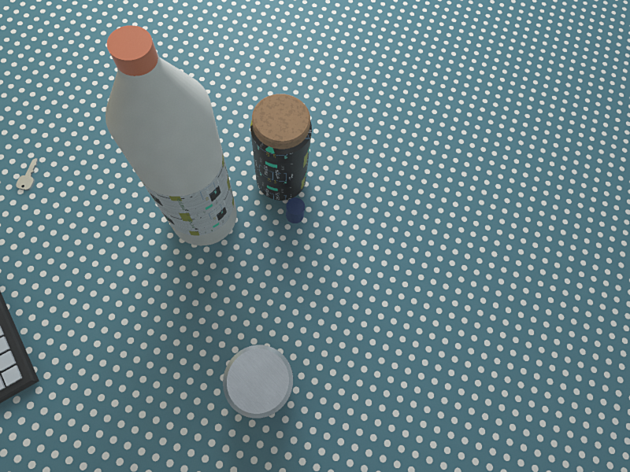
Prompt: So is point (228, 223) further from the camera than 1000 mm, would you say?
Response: no

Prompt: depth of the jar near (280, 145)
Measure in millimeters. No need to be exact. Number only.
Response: 476

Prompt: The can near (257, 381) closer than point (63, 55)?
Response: yes

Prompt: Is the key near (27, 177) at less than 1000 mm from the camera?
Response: yes

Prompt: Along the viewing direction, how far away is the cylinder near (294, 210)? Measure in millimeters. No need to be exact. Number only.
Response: 573

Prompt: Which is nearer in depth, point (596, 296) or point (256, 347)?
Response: point (256, 347)

